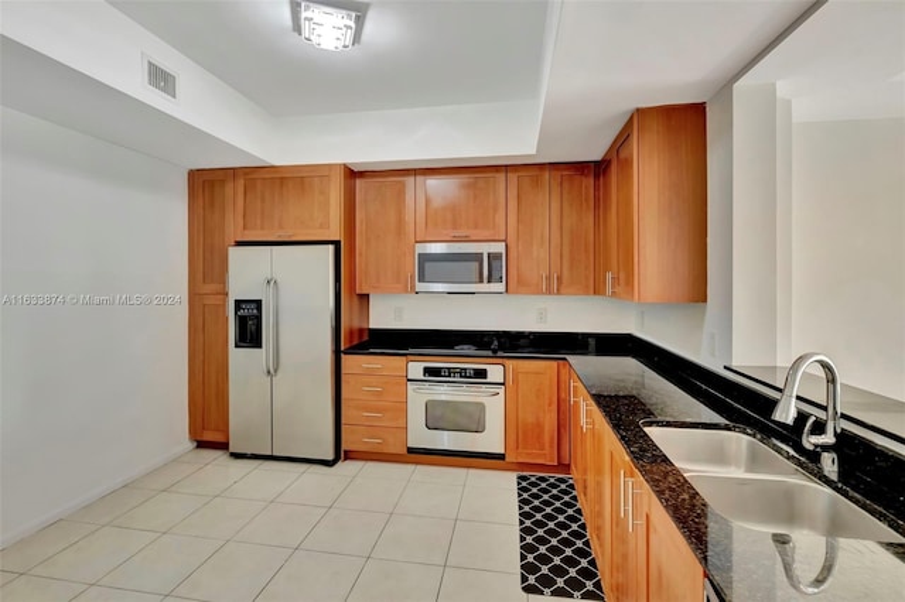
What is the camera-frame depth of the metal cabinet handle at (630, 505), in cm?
141.1
